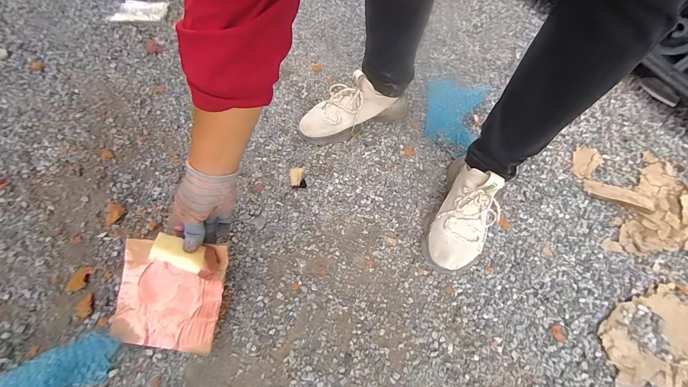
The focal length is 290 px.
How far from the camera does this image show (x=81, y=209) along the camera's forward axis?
1.772ft

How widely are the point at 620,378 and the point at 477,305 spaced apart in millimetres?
231

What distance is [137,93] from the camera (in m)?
0.704

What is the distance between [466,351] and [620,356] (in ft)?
0.815

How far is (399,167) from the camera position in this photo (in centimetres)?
64.5

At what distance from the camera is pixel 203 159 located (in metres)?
0.365

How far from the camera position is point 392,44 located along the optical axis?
0.546 metres

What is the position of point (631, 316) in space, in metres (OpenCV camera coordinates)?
(0.495, 0.213, 0.508)

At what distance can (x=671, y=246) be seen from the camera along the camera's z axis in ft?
1.895

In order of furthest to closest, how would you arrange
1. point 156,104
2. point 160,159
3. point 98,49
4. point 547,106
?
point 98,49, point 156,104, point 160,159, point 547,106

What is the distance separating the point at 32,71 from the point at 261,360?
2.839 feet

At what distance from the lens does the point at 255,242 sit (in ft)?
1.756

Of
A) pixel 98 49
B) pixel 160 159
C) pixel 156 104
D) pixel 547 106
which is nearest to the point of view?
pixel 547 106

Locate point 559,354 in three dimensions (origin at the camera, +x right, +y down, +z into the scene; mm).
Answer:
(351, 263, 479)

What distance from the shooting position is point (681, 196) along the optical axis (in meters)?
0.628

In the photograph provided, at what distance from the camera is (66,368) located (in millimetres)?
406

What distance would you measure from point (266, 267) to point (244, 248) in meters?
0.055

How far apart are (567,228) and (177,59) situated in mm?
999

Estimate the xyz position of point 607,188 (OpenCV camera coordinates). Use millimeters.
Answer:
(571, -10, 638)

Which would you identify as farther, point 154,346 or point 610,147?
point 610,147

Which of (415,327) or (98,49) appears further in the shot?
(98,49)

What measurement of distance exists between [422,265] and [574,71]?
1.171 ft
